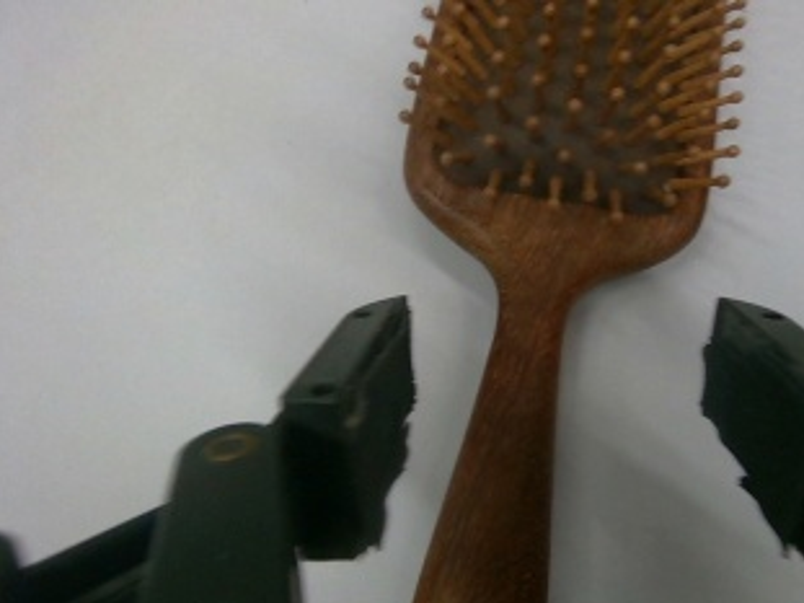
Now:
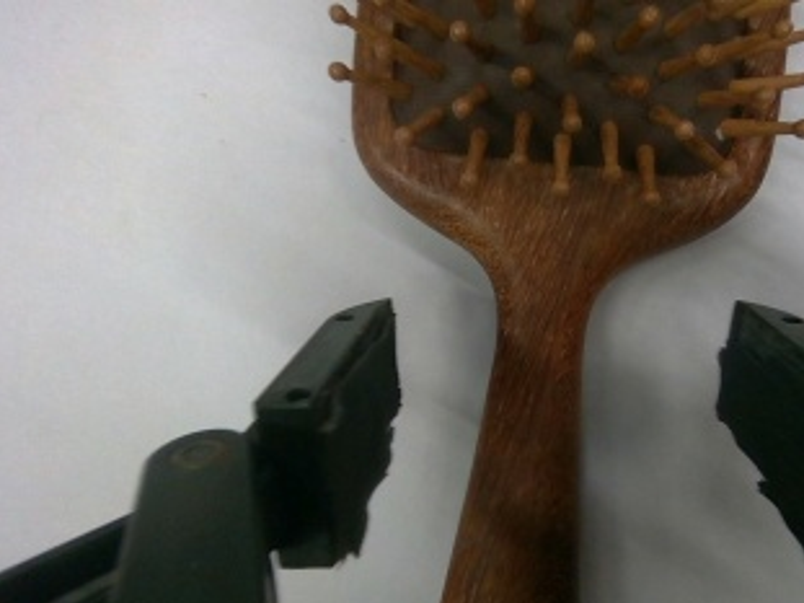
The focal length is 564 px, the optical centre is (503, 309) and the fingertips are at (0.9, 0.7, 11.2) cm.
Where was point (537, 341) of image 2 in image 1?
[527, 324]
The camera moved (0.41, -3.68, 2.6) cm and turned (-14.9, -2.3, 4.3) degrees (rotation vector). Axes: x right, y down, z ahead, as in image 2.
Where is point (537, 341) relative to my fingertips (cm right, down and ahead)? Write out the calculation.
Same point in image 1: (527, 324)
Lens distortion: small
With the camera's turn undone = (527, 324) rotated by (14.9, 2.3, -4.3) degrees = (546, 172)
Parallax in y = 172 − 341 = -169 px
Pixels from centre = 172 − 309 = -137 px
Depth = (focal length × move down − pixels from centre × move ahead) ÷ parallax = (564 × (-3.68) − (-137) × 2.6) ÷ (-169) = (-2075.52 − (-356.2)) ÷ (-169) = -1719.32 ÷ (-169) = 10.2 cm
Right of the camera = (x − centre x) × depth ÷ focal length = (537 − 503) × 10.2 ÷ 564 = 0.6 cm
Down from the camera = (y − centre y) × depth ÷ focal length = (341 − 309) × 10.2 ÷ 564 = 0.6 cm
From the fingertips = (right, down, depth) − fingertips = (0.6, 0.6, 10.2) − (0.9, 0.7, 11.2) = (-0.3, -0.1, -1.0) cm
Is that point where the fingertips would close? yes
